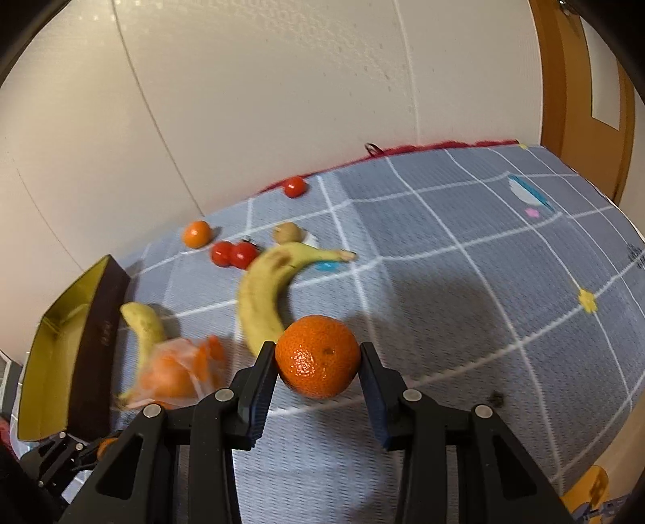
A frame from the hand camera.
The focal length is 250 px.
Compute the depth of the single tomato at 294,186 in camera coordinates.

31.2 cm

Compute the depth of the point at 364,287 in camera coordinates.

19.8 cm

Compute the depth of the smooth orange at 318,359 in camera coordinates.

10.0 cm

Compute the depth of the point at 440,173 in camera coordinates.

29.1 cm

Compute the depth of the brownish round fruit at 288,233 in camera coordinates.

23.9 cm

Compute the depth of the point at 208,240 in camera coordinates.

30.0 cm

